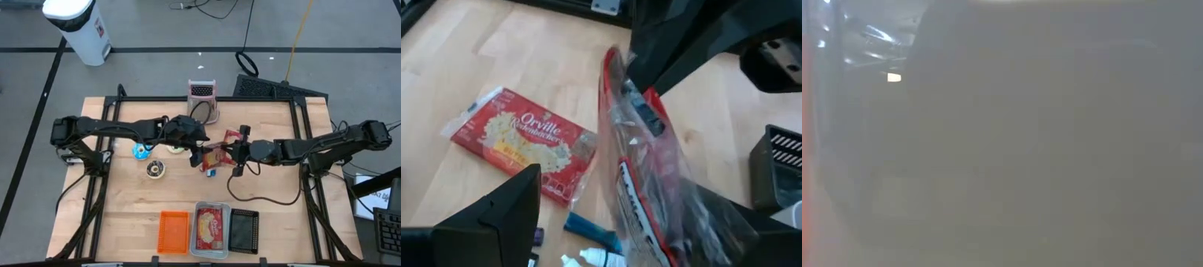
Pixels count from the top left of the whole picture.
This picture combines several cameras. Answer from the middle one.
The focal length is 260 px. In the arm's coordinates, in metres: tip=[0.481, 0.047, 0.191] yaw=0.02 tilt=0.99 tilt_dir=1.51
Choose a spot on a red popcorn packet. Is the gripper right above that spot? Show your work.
Red popcorn packet: pixel (522, 141)
Spot straight below the gripper: (555, 256)
Offset right in the image ~ -0.045 m
Offset up in the image ~ 0.122 m
Image right, in the arm's axes = (cos(yaw), sin(yaw)) = (cos(0.02), sin(0.02)) = (1.000, 0.020)
Image up, in the arm's axes = (-sin(yaw), cos(yaw)) = (-0.020, 1.000)
Move = offset right * image right + offset up * image up = -0.045 * (1.000, 0.020) + 0.122 * (-0.020, 1.000) = (-0.047, 0.121) m
Goal = tip + move = (0.481, 0.047) + (-0.047, 0.121) = (0.434, 0.168) m
Length of the move = sqrt((-0.047)**2 + 0.121**2) = 0.130 m
Lined up (within 0.02 m)? 0.130 >= 0.02, so no
